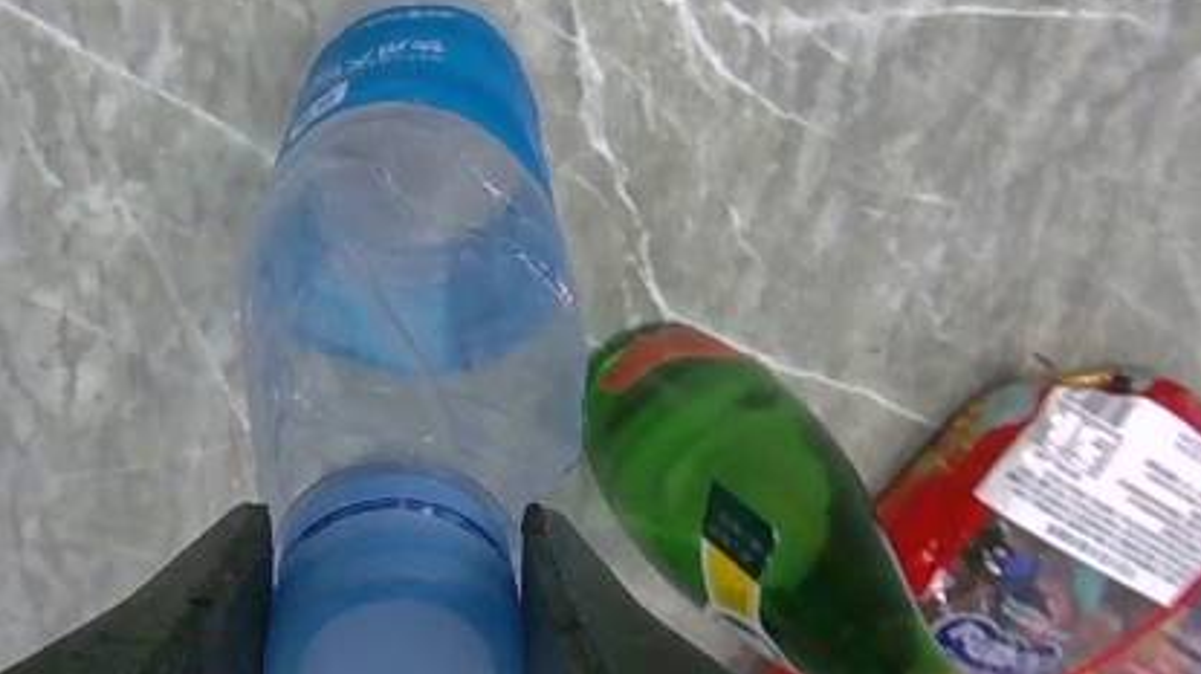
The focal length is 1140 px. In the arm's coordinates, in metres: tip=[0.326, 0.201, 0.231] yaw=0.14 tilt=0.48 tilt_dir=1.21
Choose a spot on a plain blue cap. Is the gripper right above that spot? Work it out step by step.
Plain blue cap: at (397, 658)
Spot straight below the gripper: (394, 533)
Error right in the picture ≈ -0.003 m
Error up in the picture ≈ -0.003 m
Picture right, in the arm's axes = (cos(yaw), sin(yaw)) = (cos(0.14), sin(0.14)) = (0.990, 0.140)
Picture up, in the arm's axes = (-sin(yaw), cos(yaw)) = (-0.140, 0.990)
Move = error right · picture right + error up · picture up = -0.003 · (0.990, 0.140) + (-0.003) · (-0.140, 0.990) = (-0.003, -0.003) m
Target = tip + move = (0.326, 0.201) + (-0.003, -0.003) = (0.323, 0.198) m
Length of the move = √((-0.003)² + (-0.003)²) = 0.004 m
Lined up (within 0.02 m)? 0.004 < 0.02, so yes
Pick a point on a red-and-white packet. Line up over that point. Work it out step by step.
Red-and-white packet: at (1095, 513)
Spot straight below the gripper: (394, 533)
Error right in the picture ≈ 0.284 m
Error up in the picture ≈ -0.134 m
Picture right, in the arm's axes = (cos(yaw), sin(yaw)) = (cos(0.14), sin(0.14)) = (0.990, 0.140)
Picture up, in the arm's axes = (-sin(yaw), cos(yaw)) = (-0.140, 0.990)
Move = error right · picture right + error up · picture up = 0.284 · (0.990, 0.140) + (-0.134) · (-0.140, 0.990) = (0.300, -0.093) m
Target = tip + move = (0.326, 0.201) + (0.300, -0.093) = (0.626, 0.108) m
Length of the move = √(0.300² + (-0.093)²) = 0.314 m
Lined up before the move (within 0.02 m)? 0.314 ≥ 0.02, so no
